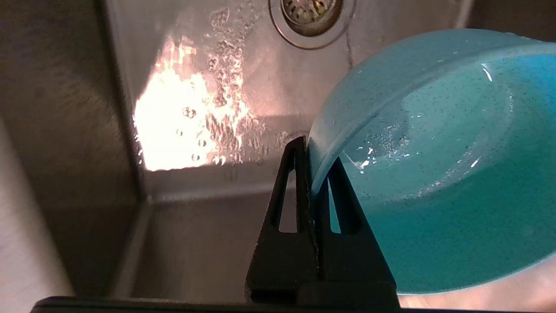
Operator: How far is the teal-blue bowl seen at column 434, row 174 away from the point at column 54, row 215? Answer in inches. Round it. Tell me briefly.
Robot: ~9 inches
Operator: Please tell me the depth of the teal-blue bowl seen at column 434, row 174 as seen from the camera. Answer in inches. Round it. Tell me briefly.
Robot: Approximately 7 inches.
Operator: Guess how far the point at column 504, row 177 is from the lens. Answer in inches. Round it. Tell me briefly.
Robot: Estimated at 6 inches.
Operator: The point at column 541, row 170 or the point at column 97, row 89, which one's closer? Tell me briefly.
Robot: Going with the point at column 541, row 170.
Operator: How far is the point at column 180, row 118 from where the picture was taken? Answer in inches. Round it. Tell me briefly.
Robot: Somewhere near 14 inches.
